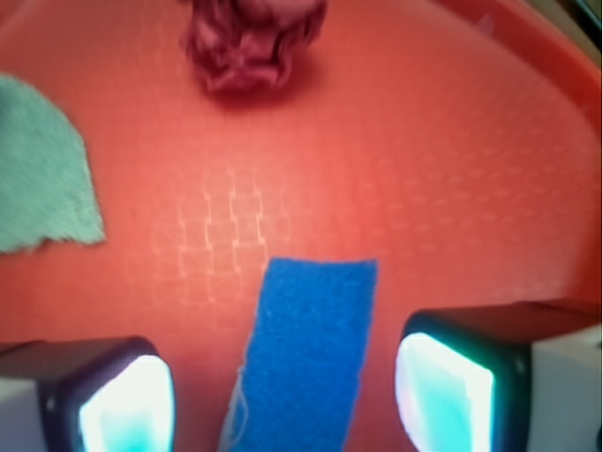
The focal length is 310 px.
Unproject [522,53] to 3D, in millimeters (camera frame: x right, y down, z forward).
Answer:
(104, -78, 125)

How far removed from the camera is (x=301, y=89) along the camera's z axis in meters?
0.11

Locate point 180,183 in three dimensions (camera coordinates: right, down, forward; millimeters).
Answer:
(-35, -16, 103)

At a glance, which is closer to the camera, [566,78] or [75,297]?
[75,297]

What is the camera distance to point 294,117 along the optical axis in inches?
4.39

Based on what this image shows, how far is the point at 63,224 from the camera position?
0.10m

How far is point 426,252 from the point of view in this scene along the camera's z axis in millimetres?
102

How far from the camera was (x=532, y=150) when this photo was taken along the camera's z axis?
114 mm

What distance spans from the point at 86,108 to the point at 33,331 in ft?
0.26

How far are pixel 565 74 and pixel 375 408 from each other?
15.8cm

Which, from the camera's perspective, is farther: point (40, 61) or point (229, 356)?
point (40, 61)

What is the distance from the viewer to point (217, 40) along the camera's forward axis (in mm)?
90

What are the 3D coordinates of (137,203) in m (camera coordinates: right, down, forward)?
(-0.049, -0.009, 0.101)

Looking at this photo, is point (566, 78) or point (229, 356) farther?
point (566, 78)

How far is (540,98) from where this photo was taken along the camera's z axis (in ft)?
0.40

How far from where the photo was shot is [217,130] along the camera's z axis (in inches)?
4.28

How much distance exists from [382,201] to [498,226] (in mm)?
43

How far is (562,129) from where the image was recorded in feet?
0.39

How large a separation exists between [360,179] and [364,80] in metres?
0.04

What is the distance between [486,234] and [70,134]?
149 millimetres

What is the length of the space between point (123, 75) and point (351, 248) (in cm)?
10.5
